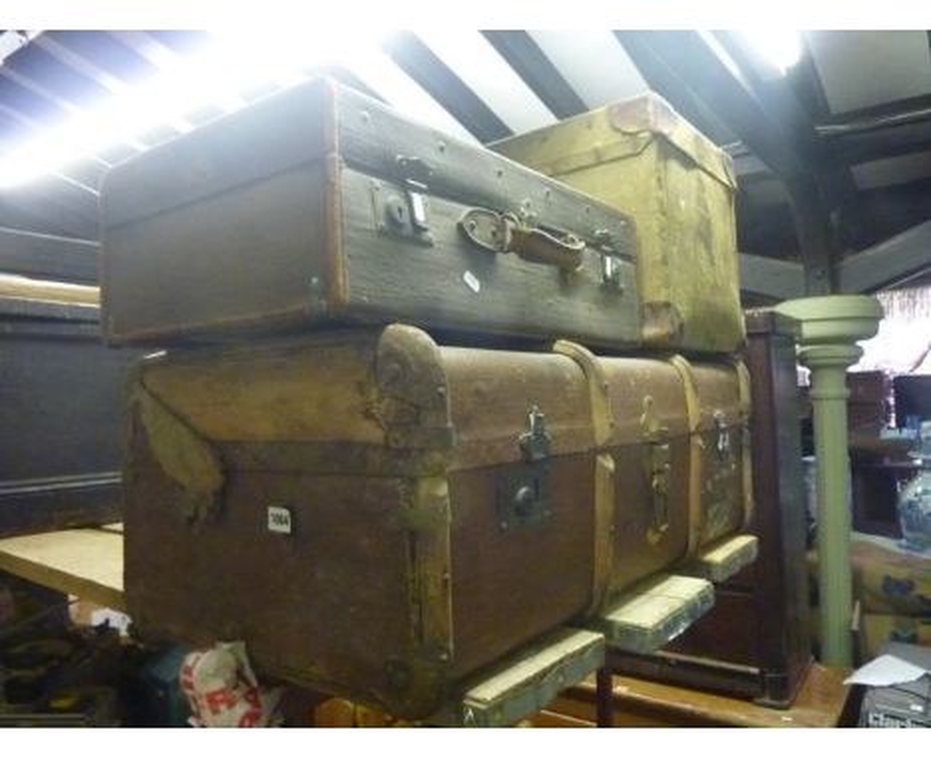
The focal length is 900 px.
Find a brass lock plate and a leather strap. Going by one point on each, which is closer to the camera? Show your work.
Brass lock plate: at (524, 496), depth ≈ 93.8 cm
Leather strap: at (599, 470), depth ≈ 107.1 cm
Comparison: 93.8 < 107.1
Answer: brass lock plate
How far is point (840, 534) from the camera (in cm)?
233.8
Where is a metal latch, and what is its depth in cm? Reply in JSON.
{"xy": [657, 468], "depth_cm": 118.9}
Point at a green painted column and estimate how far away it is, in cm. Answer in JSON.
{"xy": [830, 448], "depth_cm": 236.2}
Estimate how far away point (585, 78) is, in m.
2.292
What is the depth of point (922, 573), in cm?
238.4
